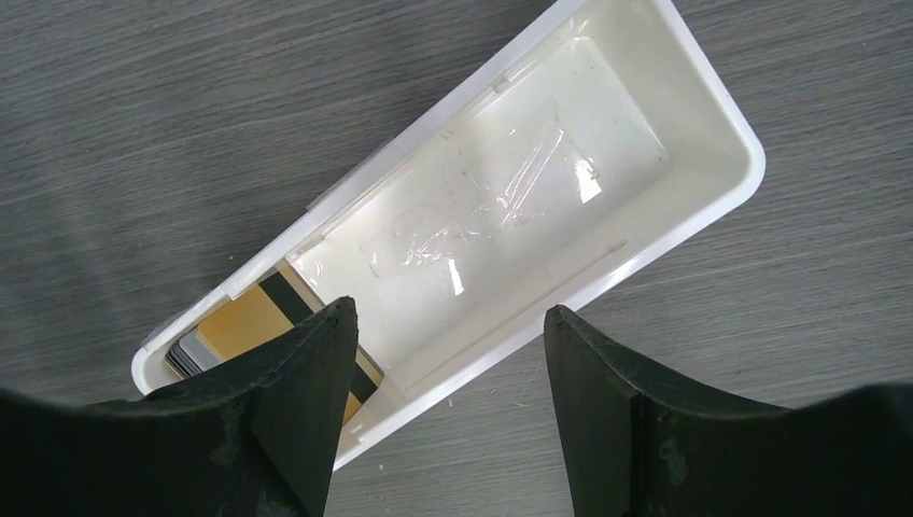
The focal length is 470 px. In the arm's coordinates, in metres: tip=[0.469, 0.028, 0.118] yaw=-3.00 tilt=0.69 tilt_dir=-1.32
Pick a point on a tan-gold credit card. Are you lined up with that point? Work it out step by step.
Tan-gold credit card: at (229, 325)
Where the gripper would land if it went straight down: (471, 254)
Gap right in the picture ≈ -0.112 m
Gap up in the picture ≈ -0.029 m
Picture right, in the arm's axes = (cos(yaw), sin(yaw)) = (cos(-3.00), sin(-3.00)) = (-0.990, -0.141)
Picture up, in the arm's axes = (-sin(yaw), cos(yaw)) = (0.141, -0.990)
Move = gap right × picture right + gap up × picture up = -0.112 × (-0.990, -0.141) + (-0.029) × (0.141, -0.990) = (0.107, 0.045) m
Goal = tip + move = (0.469, 0.028) + (0.107, 0.045) = (0.576, 0.073) m
Distance to move = √(0.107² + 0.045²) = 0.116 m
Lined up (within 0.02 m)? 0.116 ≥ 0.02, so no
